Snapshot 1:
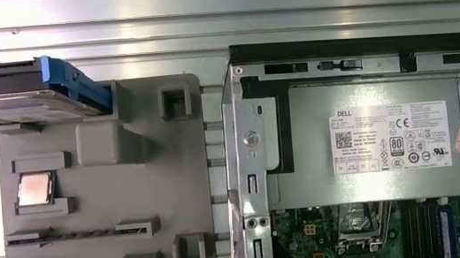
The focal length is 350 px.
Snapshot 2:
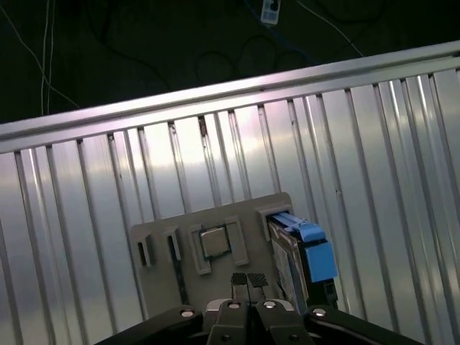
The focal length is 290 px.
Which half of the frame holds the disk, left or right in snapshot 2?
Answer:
right
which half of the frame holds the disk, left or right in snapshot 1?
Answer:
left
